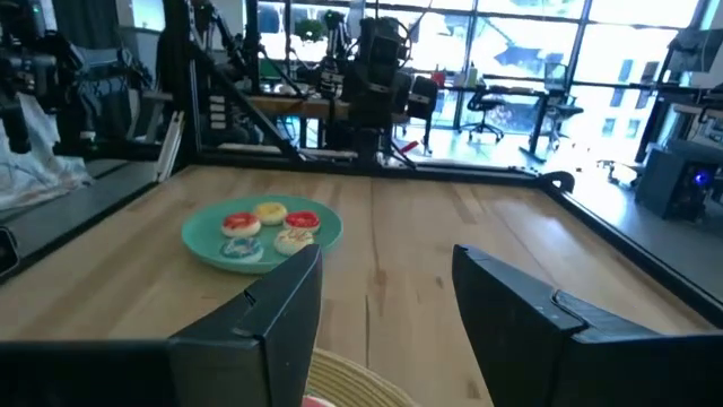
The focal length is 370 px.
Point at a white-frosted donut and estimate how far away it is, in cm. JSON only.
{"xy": [292, 239], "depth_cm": 44.3}
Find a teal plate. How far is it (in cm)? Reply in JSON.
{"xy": [205, 239], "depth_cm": 45.2}
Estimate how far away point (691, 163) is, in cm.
297.1
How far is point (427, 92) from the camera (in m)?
0.58
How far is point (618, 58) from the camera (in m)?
4.04
